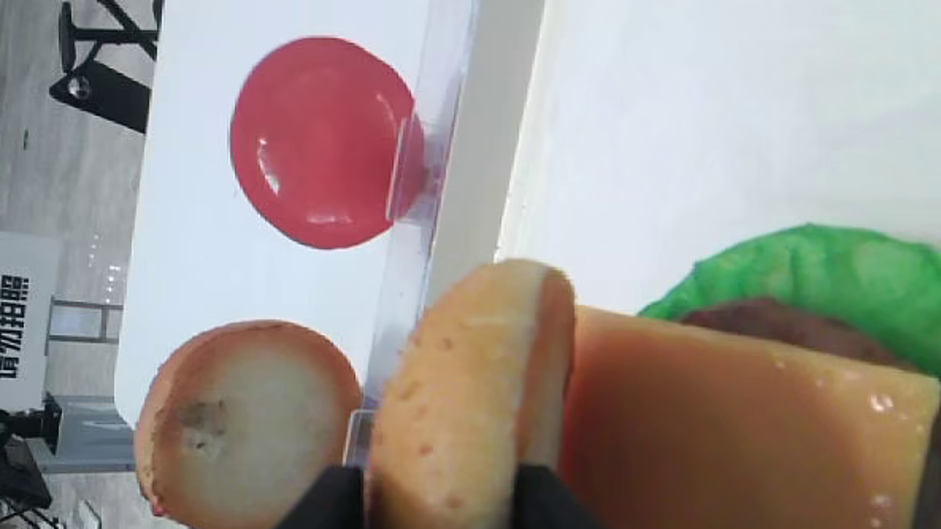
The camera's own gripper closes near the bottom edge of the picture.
Is the paler bun @ (251, 404) to the gripper's left or to its right? Use a full sentence.
Answer:
Compared with the jaws, the paler bun @ (251, 404) is off to the left.
how much further forward from the fingertips to the paler bun @ (251, 404)
Use inches. Use a full sentence.
Answer:
Looking down the gripper's axis, the fingertips are behind the paler bun @ (251, 404) by 7.0 inches.
